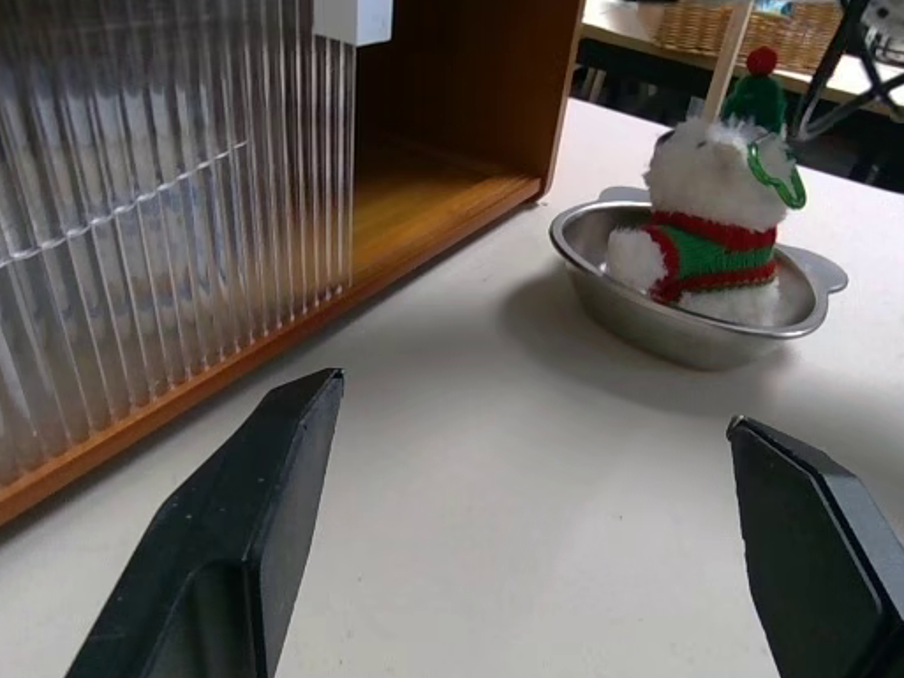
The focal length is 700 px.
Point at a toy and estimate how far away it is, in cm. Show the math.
Pixel: (725, 184)
Edges: (651, 164), (804, 197)
Span in the image = √((804 − 651)² + (197 − 164)²) = 157 px
Actual span ≈ 7.7 cm
Distance = focal length × actual span / span in the image = 700 × 7.7 / 157 = 34.3 cm
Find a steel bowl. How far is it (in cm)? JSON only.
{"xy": [689, 339], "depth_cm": 33.9}
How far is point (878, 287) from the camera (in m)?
0.468
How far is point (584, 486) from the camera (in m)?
0.280
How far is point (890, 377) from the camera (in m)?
0.379
